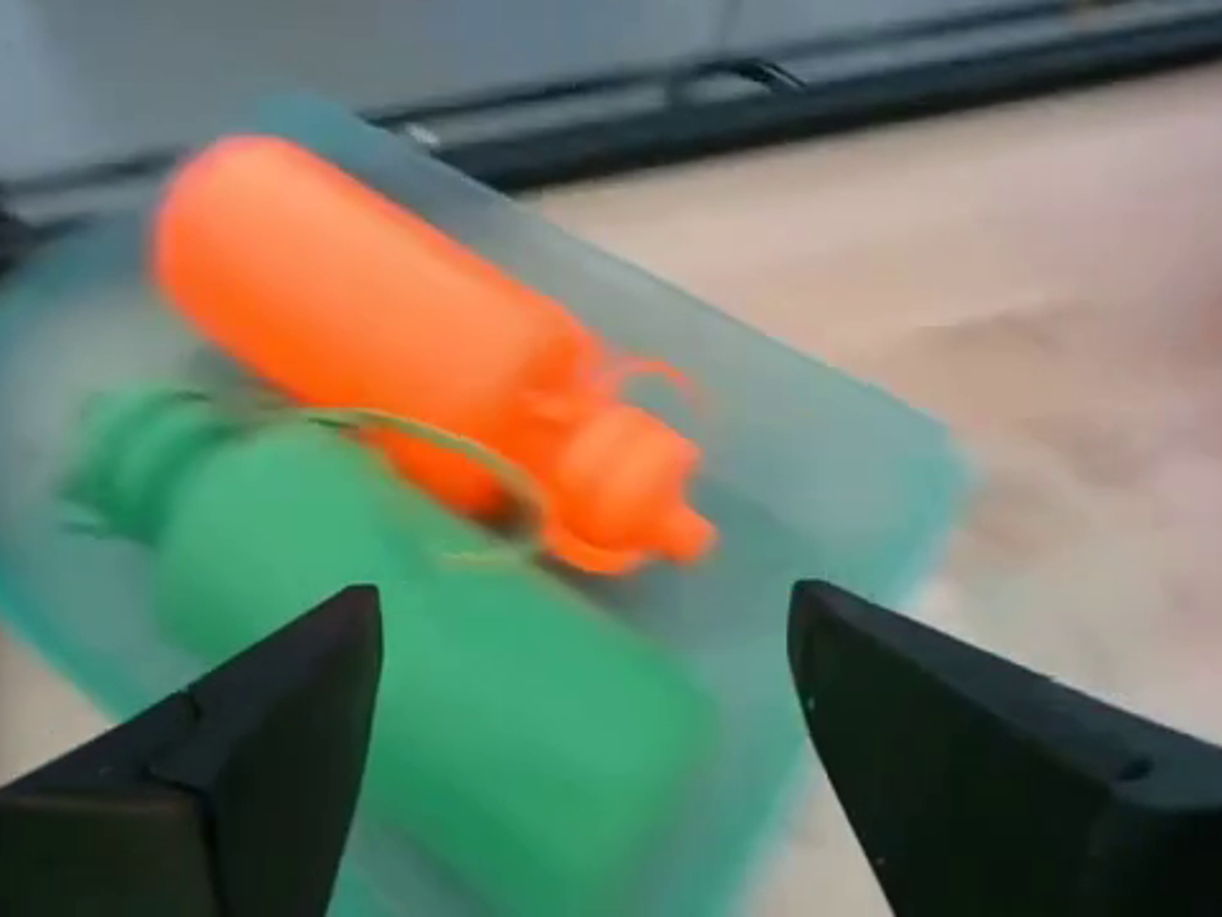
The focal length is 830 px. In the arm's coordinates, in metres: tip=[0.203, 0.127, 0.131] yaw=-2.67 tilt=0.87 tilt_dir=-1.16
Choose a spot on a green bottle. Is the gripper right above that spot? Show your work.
Green bottle: at (426, 648)
Going straight down, the gripper lands at: (534, 733)
Gap right in the image ≈ -0.023 m
Gap up in the image ≈ 0.019 m
Image right, in the arm's axes = (cos(yaw), sin(yaw)) = (cos(-2.67), sin(-2.67)) = (-0.891, -0.454)
Image up, in the arm's axes = (-sin(yaw), cos(yaw)) = (0.454, -0.891)
Move = gap right × image right + gap up × image up = -0.023 × (-0.891, -0.454) + 0.019 × (0.454, -0.891) = (0.029, -0.006) m
Goal = tip + move = (0.203, 0.127) + (0.029, -0.006) = (0.232, 0.121) m
Length of the move = √(0.029² + (-0.006)²) = 0.030 m
Lined up (within 0.02 m)? 0.030 ≥ 0.02, so no
